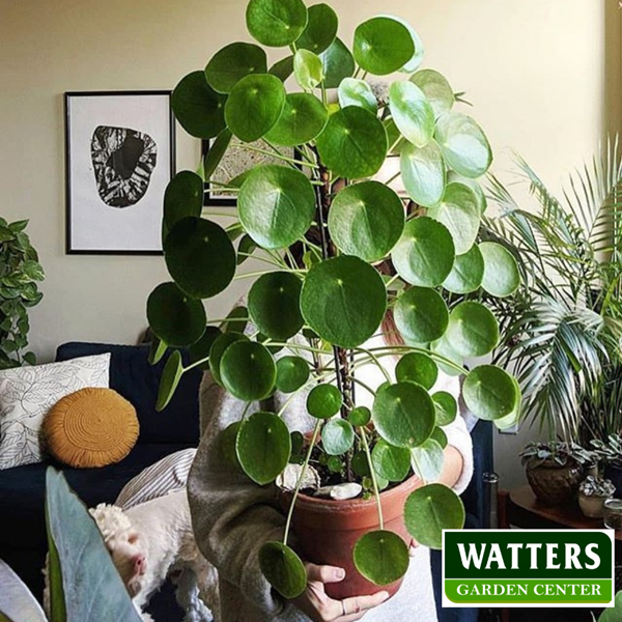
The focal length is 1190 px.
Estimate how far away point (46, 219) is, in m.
4.89
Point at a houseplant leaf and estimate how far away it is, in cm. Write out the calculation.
Position in the image: (83, 558)
Endpoints: (48, 469), (110, 618)
Apparent span = √((110 − 48)² + (618 − 469)²) = 161 px
Physical span ≈ 19.6 cm
Distance = focal length × physical span ÷ apparent span = 1190 × 19.6 ÷ 161 = 144.9 cm
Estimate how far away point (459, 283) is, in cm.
183.2
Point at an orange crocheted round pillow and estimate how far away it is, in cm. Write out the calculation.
Position in the image: (91, 428)
Endpoints: (45, 436), (137, 420)
Apparent span = √((137 − 45)² + (436 − 420)²) = 93 px
Physical span ≈ 33.6 cm
Distance = focal length × physical span ÷ apparent span = 1190 × 33.6 ÷ 93 = 429.9 cm
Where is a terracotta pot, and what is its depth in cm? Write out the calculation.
Position in the image: (343, 532)
Endpoints: (299, 550), (421, 484)
Apparent span = √((421 − 299)² + (550 − 484)²) = 139 px
Physical span ≈ 22.6 cm
Distance = focal length × physical span ÷ apparent span = 1190 × 22.6 ÷ 139 = 193.5 cm
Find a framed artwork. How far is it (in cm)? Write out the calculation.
Position in the image: (116, 170)
Endpoints: (110, 253), (124, 91)
Apparent span = √((124 − 110)² + (253 − 91)²) = 163 px
Physical span ≈ 65.3 cm
Distance = focal length × physical span ÷ apparent span = 1190 × 65.3 ÷ 163 = 476.7 cm
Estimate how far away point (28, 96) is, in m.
4.87
